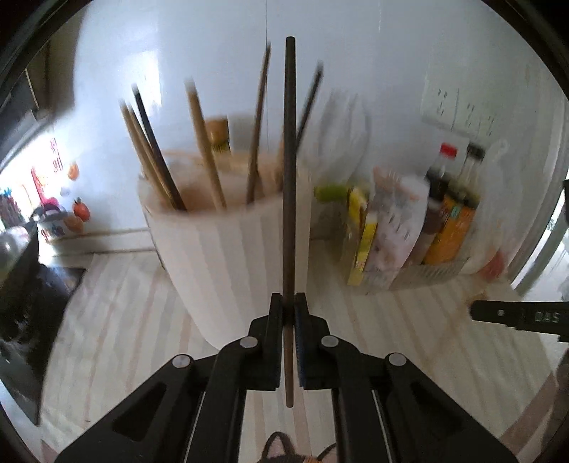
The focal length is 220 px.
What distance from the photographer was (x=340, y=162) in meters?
0.313

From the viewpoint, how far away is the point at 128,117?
9.7 centimetres

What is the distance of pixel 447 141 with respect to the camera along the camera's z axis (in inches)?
11.96

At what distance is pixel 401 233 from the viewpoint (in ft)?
0.850

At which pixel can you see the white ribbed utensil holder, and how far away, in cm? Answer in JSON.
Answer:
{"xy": [231, 264], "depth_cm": 14.0}

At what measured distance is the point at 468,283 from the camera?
1.017ft

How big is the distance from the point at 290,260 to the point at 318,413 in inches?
7.88

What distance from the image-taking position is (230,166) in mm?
183

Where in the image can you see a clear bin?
[427,274]

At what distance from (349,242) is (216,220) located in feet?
0.729

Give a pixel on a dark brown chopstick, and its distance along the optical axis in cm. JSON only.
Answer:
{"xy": [289, 171], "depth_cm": 9.5}

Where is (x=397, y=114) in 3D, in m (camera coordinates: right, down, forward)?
(0.177, -0.205, 0.277)

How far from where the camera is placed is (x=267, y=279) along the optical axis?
166 mm

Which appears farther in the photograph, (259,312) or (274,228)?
(259,312)

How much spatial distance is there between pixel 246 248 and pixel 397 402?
0.385ft

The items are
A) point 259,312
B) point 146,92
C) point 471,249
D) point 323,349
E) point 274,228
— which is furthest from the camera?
point 471,249

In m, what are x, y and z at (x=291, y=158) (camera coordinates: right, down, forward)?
(0.002, -0.037, 0.093)

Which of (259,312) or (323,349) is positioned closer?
(323,349)

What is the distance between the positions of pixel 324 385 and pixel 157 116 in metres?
0.366

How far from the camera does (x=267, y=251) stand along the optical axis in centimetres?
15.0
